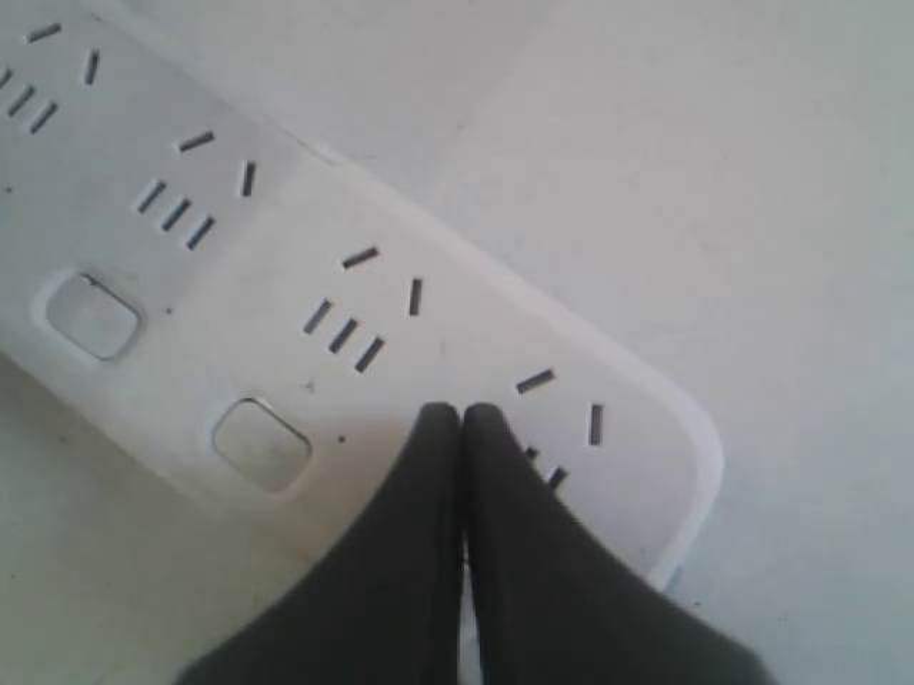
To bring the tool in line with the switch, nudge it left.
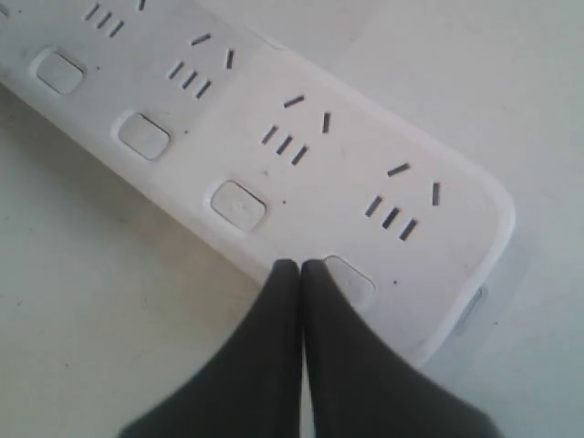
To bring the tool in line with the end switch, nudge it right.
